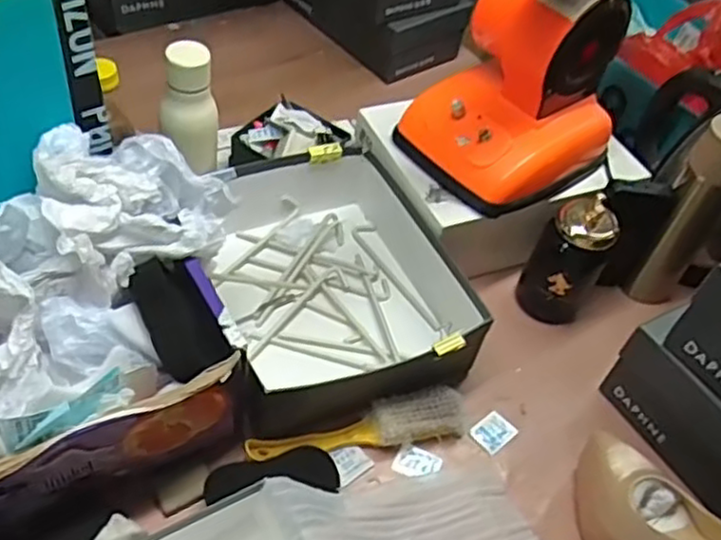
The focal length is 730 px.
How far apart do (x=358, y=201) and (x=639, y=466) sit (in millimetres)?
463

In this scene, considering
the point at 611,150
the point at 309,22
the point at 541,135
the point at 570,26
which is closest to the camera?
the point at 570,26

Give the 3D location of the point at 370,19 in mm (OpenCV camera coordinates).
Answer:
(13, -364, 1096)

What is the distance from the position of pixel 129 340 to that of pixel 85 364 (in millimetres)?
43

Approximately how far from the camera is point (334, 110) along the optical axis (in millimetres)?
1111

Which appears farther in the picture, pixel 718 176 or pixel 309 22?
pixel 309 22

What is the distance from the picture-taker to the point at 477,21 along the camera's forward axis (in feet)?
2.72

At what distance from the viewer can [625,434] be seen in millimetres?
804

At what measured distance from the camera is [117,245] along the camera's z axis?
660 mm

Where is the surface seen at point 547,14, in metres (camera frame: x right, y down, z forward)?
(0.183, -0.251, 0.756)

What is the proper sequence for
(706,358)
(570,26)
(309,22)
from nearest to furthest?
(706,358) < (570,26) < (309,22)

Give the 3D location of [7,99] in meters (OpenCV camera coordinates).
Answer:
(-0.314, -0.152, 0.638)

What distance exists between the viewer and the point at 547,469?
734 mm

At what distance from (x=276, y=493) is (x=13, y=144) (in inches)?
15.72

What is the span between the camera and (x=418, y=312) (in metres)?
0.85

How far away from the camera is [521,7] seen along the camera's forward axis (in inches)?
30.60

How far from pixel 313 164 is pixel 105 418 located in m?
0.44

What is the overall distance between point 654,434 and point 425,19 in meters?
0.66

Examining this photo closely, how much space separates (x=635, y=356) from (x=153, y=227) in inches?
19.52

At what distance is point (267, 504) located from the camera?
570 millimetres

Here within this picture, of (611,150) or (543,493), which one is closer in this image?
(543,493)

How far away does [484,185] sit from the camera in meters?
0.82
